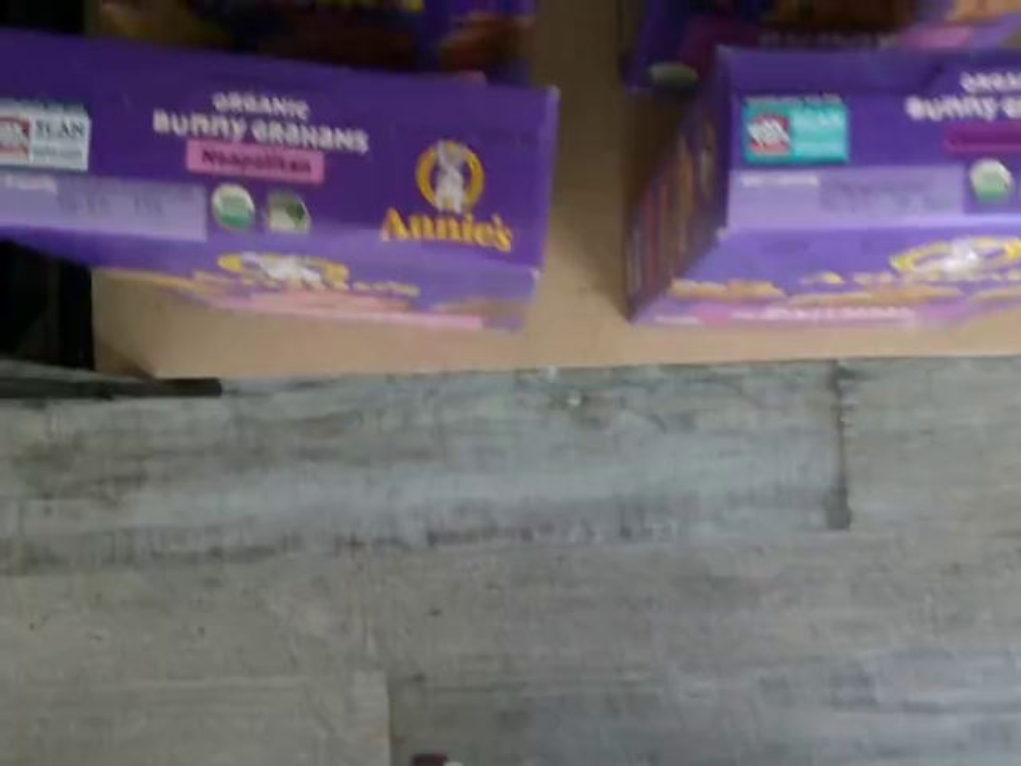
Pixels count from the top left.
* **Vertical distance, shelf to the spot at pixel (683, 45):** 5.9 centimeters
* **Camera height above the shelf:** 43.2 centimeters
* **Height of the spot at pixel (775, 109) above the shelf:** 20.2 centimeters
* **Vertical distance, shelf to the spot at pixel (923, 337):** 0.0 centimeters
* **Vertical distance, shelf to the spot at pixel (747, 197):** 20.2 centimeters
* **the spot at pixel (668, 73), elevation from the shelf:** 2.9 centimeters
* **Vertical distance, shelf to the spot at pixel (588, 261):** 0.0 centimeters
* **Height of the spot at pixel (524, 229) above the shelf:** 20.3 centimeters
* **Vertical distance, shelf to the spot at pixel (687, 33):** 7.0 centimeters
